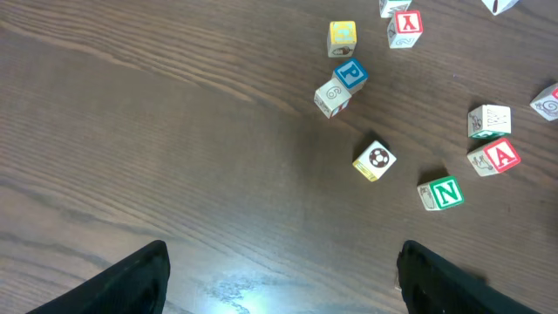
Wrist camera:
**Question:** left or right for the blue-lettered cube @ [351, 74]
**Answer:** right

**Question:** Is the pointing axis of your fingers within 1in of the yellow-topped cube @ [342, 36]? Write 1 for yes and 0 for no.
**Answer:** 0

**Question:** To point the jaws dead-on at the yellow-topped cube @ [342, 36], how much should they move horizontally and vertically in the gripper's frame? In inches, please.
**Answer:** 2.9 to the right and 2.1 up

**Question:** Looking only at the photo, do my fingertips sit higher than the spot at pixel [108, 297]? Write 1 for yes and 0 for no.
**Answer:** 1

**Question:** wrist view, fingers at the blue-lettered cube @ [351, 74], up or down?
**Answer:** up

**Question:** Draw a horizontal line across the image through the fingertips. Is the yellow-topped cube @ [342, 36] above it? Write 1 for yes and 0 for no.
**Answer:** 1

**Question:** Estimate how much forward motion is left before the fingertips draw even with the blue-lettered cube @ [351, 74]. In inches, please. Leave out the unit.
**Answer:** 10.4

